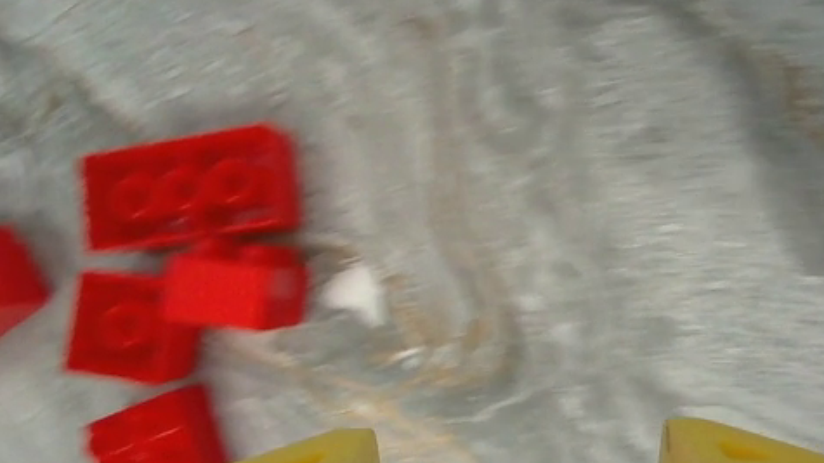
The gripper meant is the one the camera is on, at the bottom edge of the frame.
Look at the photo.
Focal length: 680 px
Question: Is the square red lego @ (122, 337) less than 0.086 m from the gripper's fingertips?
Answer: No

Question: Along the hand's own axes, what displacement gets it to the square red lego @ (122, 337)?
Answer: Left: 0.122 m, then down: 0.056 m, then forward: 0.101 m

